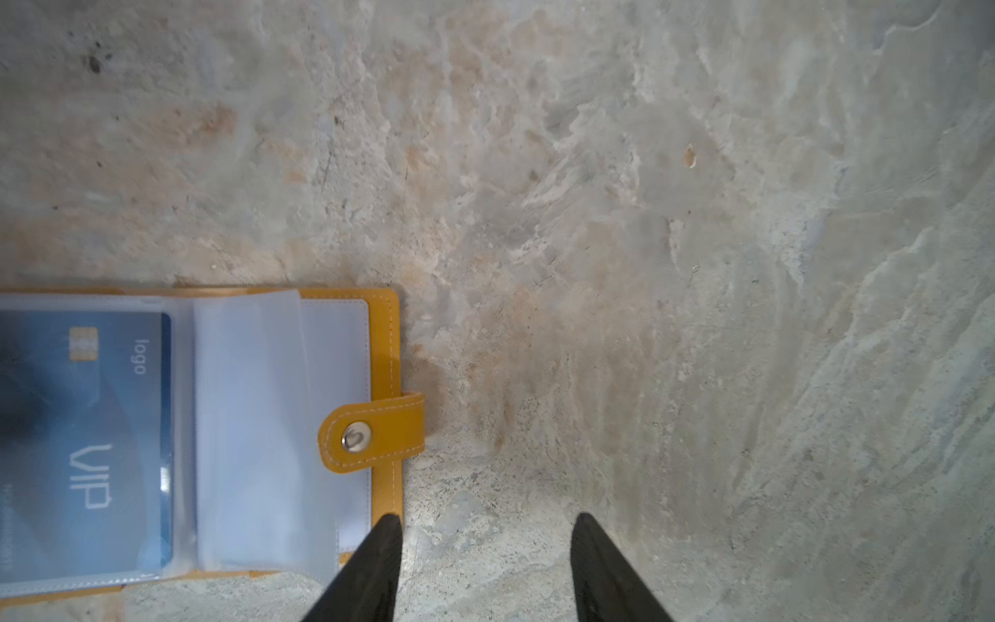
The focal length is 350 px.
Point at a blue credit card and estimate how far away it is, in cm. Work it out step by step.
Position in the image: (84, 364)
Edge pixels: (86, 312), (86, 575)
Apparent size = 575 - 312 = 263 px
True size ≈ 8.7 cm
Depth = focal length · true size / apparent size = 350 · 8.7 / 263 = 11.6 cm
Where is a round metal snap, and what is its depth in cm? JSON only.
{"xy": [357, 435], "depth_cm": 12.0}
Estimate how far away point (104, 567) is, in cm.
12.4
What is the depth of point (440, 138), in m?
0.159
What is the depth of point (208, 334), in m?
0.133
